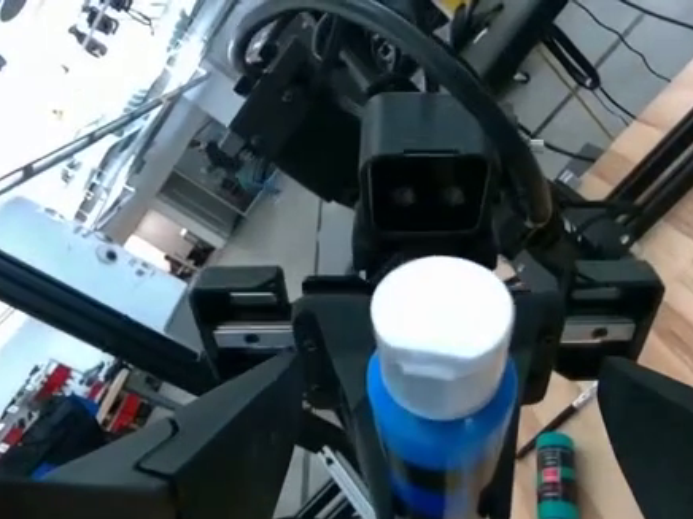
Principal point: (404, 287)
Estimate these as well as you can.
Prompt: What move, in cm along the camera axes (x right, y up, z backward), would bring the gripper's fingertips exactly to the small blue bottle?
Response: -0.4, 0.5, 2.0

